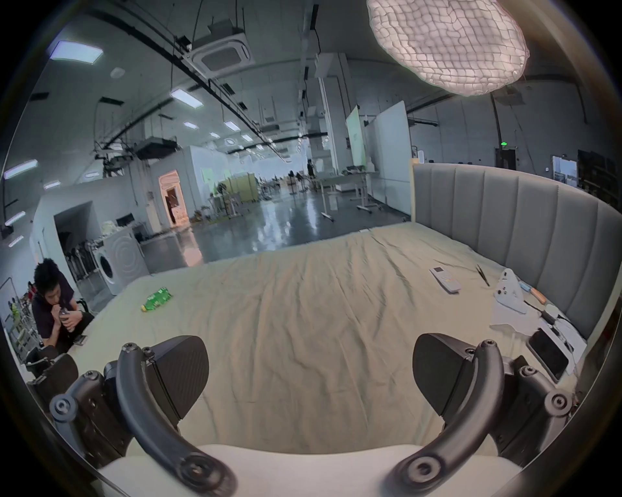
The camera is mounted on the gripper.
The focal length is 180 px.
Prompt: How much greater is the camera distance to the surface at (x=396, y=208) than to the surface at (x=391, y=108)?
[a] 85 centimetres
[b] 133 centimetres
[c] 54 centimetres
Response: a

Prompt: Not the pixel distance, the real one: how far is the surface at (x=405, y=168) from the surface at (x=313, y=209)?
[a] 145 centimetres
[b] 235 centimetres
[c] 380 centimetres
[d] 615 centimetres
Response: b

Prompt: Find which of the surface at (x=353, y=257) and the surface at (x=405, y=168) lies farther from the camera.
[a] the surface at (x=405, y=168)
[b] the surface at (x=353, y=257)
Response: a

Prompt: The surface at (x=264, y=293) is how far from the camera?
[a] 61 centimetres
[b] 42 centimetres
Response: a

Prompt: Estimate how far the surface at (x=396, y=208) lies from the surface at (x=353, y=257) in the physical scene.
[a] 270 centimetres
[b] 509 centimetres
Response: a

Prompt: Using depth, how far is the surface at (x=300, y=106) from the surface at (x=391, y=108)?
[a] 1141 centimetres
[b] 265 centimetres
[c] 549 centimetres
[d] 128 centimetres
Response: c

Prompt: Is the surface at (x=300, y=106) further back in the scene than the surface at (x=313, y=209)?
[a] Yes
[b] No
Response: a

